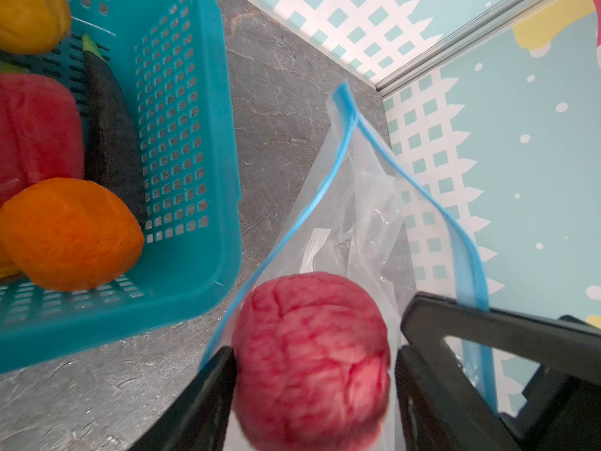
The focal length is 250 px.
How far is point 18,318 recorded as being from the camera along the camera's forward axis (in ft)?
0.368

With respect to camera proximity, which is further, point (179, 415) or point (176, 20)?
point (176, 20)

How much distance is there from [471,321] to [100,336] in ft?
0.502

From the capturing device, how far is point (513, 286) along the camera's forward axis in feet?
1.544

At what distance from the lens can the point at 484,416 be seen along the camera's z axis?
88 millimetres

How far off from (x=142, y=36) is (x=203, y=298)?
8.69 inches

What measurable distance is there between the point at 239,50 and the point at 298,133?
0.408ft

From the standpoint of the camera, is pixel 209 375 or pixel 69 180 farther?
pixel 69 180

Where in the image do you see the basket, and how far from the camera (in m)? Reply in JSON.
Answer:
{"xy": [182, 156], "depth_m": 0.189}

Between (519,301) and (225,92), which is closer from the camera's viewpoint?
(225,92)

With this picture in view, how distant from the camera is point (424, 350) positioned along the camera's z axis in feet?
0.324

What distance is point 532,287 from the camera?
0.450m

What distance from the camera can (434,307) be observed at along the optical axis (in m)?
0.098

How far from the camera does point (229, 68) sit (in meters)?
0.313

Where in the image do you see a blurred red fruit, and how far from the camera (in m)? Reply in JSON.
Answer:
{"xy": [311, 359], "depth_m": 0.080}

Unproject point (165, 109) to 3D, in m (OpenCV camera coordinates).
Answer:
(-0.105, -0.085, 0.201)

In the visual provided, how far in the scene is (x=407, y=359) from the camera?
3.11 inches

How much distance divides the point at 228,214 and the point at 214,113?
0.216 feet

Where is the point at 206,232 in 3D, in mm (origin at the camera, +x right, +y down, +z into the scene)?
(-61, 4, 170)
